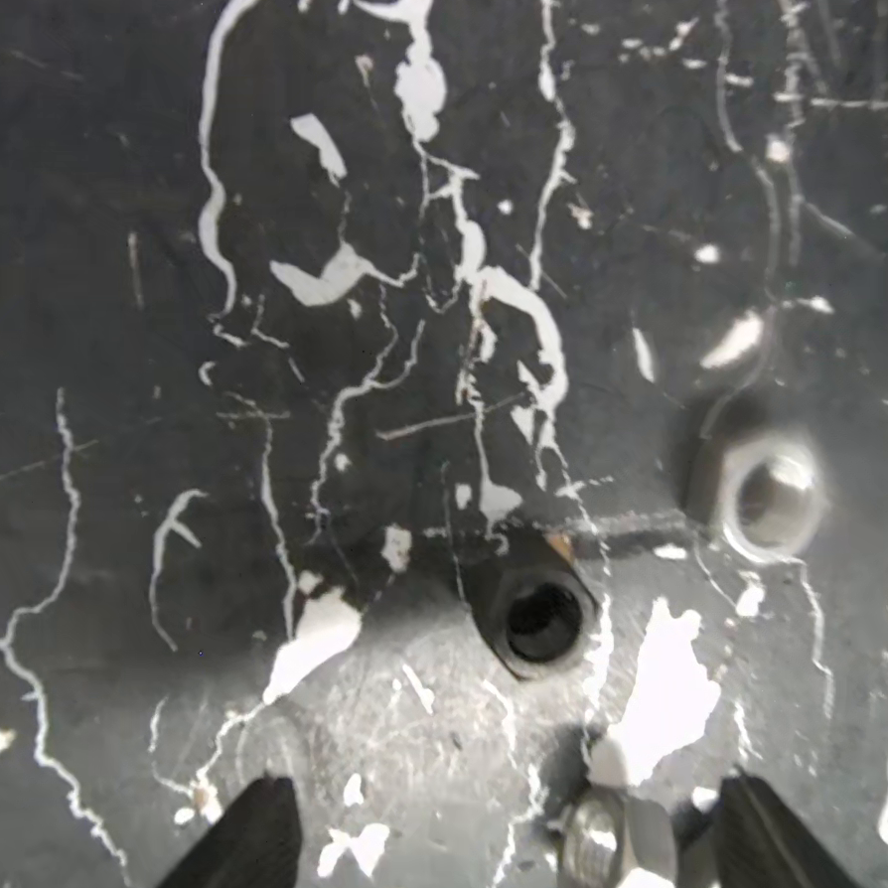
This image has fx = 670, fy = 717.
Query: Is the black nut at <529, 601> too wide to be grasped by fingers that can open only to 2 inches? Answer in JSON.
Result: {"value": false}
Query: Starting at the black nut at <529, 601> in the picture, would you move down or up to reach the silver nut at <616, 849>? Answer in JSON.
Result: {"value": "down"}
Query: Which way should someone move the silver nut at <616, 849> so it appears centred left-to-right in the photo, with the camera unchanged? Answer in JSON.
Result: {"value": "left"}
